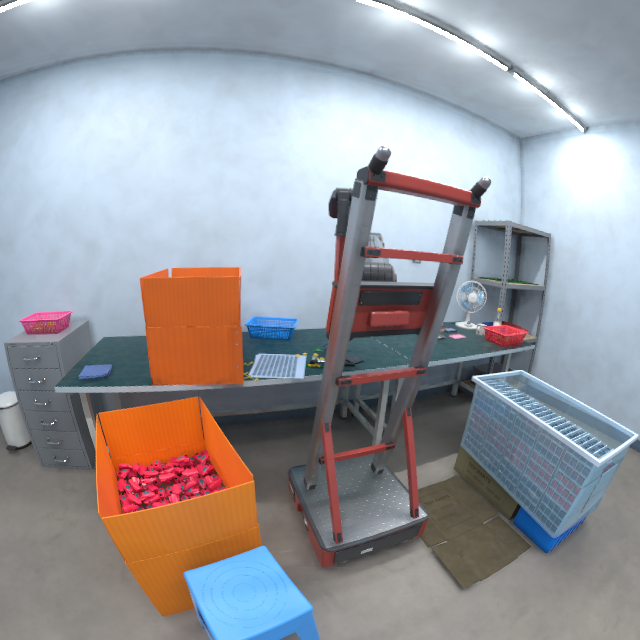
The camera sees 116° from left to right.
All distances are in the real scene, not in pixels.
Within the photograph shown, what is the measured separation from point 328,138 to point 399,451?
2278 millimetres

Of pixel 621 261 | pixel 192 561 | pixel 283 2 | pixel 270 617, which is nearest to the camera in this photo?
pixel 270 617

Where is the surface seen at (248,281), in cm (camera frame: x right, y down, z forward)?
(-48.3, -26.0, 208.0)

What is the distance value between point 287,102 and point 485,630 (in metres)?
3.134

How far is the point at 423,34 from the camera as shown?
132.8cm

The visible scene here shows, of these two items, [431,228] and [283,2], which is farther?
[431,228]

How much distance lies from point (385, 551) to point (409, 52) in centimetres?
299.2

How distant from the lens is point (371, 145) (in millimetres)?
2129

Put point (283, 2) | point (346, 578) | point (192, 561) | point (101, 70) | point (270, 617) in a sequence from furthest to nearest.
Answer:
point (101, 70) → point (283, 2) → point (346, 578) → point (192, 561) → point (270, 617)

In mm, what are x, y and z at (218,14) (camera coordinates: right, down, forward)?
(-604, -1818, 1172)

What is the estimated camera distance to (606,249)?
1.915m

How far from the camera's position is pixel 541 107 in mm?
1819

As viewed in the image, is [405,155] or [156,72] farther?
[405,155]

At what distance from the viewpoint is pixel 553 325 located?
2.545m

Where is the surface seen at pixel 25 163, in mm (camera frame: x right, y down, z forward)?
(-2051, -1090, 1306)

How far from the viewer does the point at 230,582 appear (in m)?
0.644

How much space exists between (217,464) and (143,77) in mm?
2431

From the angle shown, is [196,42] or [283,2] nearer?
[283,2]

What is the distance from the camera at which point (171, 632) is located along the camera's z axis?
668 millimetres

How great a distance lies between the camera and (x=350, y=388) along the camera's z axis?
2.552 meters

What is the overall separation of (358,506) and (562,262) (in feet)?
9.293

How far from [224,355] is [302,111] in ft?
5.831

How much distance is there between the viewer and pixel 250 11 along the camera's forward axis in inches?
46.57
